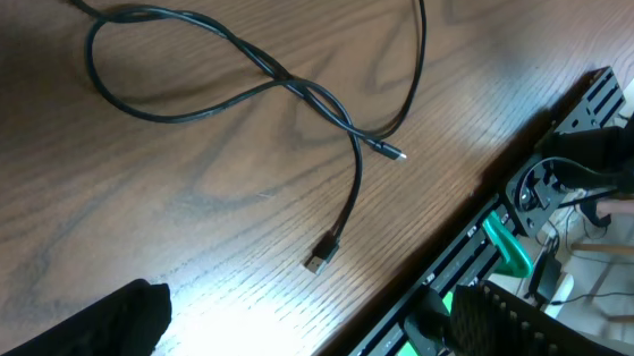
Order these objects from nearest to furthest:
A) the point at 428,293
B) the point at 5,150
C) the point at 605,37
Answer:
the point at 5,150 → the point at 428,293 → the point at 605,37

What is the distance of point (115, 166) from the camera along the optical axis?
0.245 meters

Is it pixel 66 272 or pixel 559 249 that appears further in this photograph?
pixel 559 249

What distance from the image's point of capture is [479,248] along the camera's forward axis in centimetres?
36.8

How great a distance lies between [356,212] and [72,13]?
25.8 centimetres

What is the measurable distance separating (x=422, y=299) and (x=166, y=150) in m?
0.244

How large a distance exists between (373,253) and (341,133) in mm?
111

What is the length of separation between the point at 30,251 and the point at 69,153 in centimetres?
6.3

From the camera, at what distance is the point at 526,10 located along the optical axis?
0.465 m

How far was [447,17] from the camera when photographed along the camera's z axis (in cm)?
39.9

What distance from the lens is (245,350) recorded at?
10.81 inches

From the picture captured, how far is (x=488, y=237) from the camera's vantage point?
0.371m

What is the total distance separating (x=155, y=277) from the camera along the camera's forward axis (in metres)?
0.251

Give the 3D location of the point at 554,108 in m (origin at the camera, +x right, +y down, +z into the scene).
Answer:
(0.307, -0.090, 0.474)

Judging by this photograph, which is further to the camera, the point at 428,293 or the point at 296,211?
the point at 428,293

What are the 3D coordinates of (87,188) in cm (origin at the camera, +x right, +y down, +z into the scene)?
(-14.9, 0.7, 23.6)

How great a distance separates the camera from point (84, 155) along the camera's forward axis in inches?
9.33

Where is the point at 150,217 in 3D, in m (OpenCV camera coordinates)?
(-0.115, 0.027, 0.252)

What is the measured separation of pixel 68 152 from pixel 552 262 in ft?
6.812

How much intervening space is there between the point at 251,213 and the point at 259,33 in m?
0.146

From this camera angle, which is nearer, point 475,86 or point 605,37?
point 475,86

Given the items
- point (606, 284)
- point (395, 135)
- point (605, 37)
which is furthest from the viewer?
point (606, 284)

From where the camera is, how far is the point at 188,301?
0.851 ft
